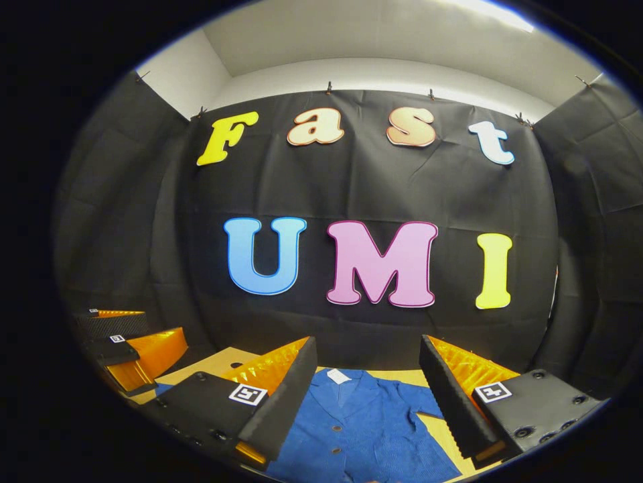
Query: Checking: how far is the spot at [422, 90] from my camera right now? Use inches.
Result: 29.0
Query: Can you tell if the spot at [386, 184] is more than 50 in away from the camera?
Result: nope
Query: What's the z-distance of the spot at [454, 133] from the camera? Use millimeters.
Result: 658
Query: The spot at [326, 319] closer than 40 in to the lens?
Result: yep
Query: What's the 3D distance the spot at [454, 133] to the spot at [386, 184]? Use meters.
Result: 0.430
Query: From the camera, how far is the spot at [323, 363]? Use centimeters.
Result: 69.9
